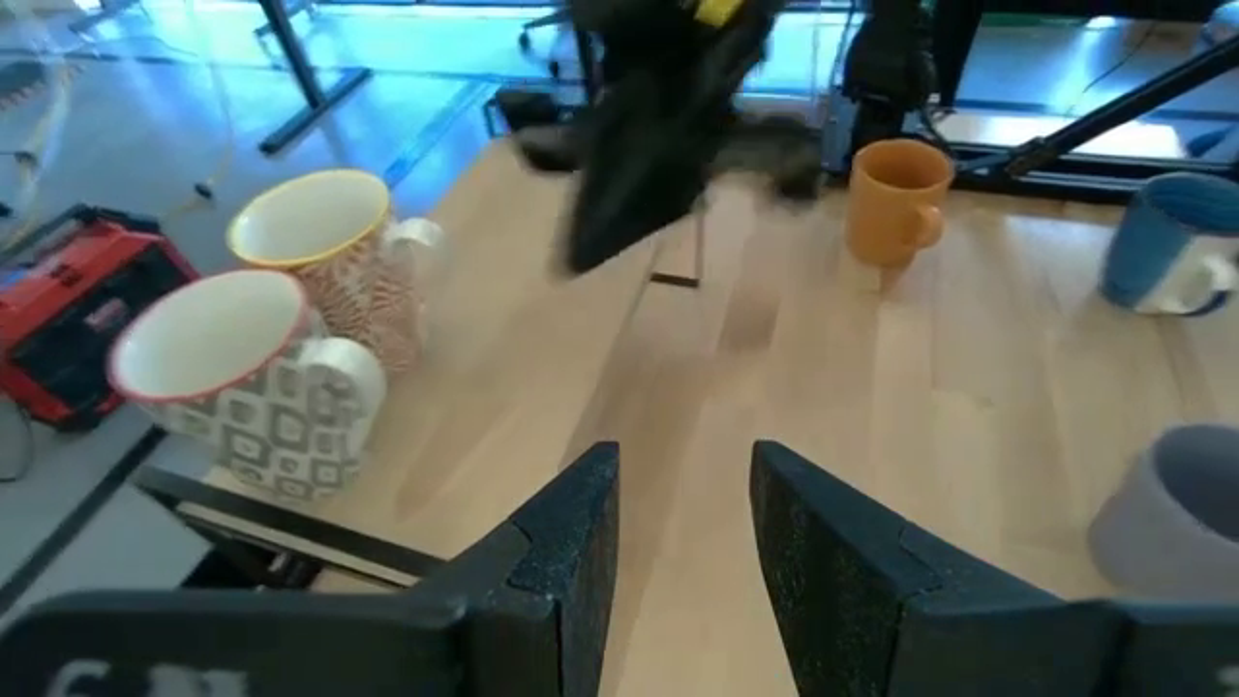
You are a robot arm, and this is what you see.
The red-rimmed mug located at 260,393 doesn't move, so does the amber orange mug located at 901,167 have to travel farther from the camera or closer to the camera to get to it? Closer.
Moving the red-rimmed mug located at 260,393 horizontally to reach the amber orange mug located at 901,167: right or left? Right.
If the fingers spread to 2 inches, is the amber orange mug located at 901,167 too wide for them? Yes.
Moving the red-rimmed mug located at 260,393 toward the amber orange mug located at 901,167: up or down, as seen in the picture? Up.
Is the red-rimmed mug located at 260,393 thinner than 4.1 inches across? Yes.
